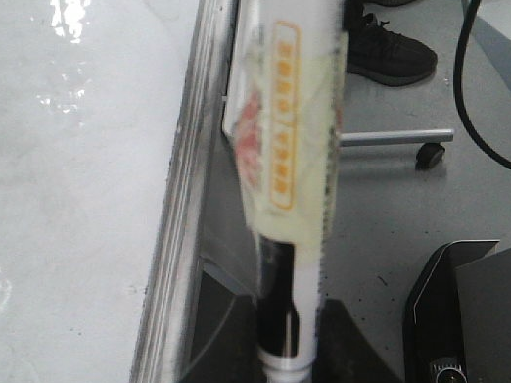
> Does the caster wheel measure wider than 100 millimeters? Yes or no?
no
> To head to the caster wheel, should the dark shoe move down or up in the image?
down
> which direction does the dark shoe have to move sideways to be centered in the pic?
left
